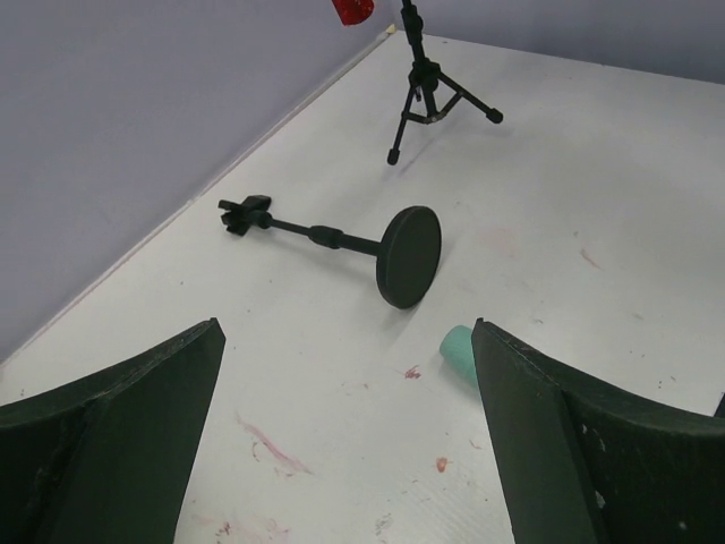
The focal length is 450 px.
Q: I need the actual distance from pixel <293, 380> to pixel <262, 263>, not the on-screen one.
A: roughly 0.184m
Q: Distance of pixel <262, 263> from the lens?
A: Looks like 0.599m.
Q: What depth would a depth sensor at the camera report for pixel <180, 398>?
A: Roughly 0.118m.
Q: Report the depth value at pixel <19, 309>.
A: Roughly 0.603m from the viewpoint.
Q: Is pixel <293, 380> or is pixel <387, 167> the farther one from the camera?
A: Pixel <387, 167> lies farther out.
Q: Is it pixel <229, 317> or pixel <563, 325> that's farther from the camera?
A: Pixel <229, 317> is more distant.
Q: Compute the norm of the vector from pixel <19, 309> to pixel <180, 398>.
A: Best guess: 0.646m.
